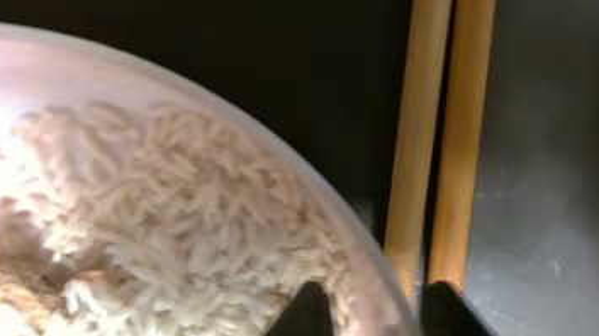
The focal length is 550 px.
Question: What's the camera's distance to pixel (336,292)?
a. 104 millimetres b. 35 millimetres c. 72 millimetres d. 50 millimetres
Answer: a

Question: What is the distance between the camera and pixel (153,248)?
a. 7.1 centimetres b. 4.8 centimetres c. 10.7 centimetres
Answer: c

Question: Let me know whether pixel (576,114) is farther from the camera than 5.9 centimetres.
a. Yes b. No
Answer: a

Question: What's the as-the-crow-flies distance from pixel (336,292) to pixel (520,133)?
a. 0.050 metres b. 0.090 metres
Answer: a

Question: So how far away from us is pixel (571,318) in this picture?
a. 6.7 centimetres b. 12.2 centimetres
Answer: b

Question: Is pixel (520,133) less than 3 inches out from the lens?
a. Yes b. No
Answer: b

